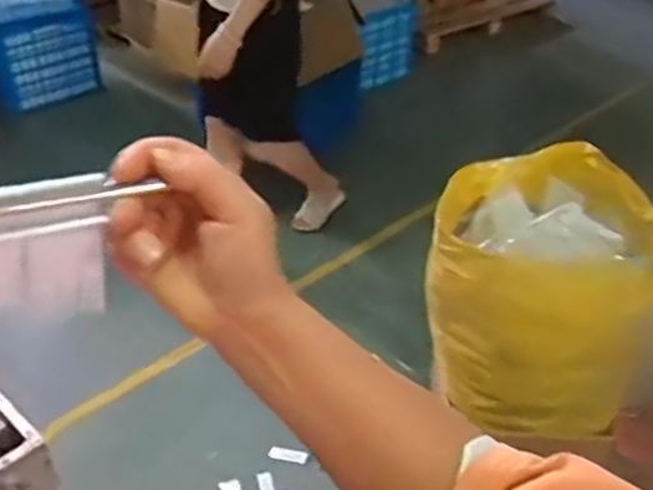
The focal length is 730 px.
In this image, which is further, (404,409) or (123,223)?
(404,409)

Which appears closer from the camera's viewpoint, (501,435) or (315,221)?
(501,435)

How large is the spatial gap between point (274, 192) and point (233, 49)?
627 millimetres

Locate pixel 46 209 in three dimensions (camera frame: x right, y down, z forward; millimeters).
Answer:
(-126, -16, 339)

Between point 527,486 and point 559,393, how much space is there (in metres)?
0.719

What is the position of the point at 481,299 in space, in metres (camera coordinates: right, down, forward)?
(0.221, 0.077, 1.034)

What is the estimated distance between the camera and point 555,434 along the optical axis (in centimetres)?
110.3

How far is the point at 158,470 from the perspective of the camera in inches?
65.54

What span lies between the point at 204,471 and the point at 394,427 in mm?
1351

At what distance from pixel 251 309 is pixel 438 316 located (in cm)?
80.5

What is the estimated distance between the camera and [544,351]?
1041 millimetres

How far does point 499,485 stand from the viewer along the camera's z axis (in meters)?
0.408

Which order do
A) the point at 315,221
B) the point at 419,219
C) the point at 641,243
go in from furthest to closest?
1. the point at 315,221
2. the point at 419,219
3. the point at 641,243

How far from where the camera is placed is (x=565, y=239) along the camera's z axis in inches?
45.28

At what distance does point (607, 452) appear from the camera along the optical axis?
1.092 meters

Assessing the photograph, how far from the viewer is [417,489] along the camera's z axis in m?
0.418

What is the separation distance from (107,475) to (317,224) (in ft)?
3.662

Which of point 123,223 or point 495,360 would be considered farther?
point 495,360

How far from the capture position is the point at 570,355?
1031 millimetres

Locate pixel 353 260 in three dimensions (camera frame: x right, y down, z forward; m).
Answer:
(0.082, 0.047, 2.204)

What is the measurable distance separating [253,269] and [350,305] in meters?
1.865

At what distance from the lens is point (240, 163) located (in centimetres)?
223.4

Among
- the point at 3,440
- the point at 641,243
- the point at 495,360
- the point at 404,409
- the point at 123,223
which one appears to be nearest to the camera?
the point at 123,223
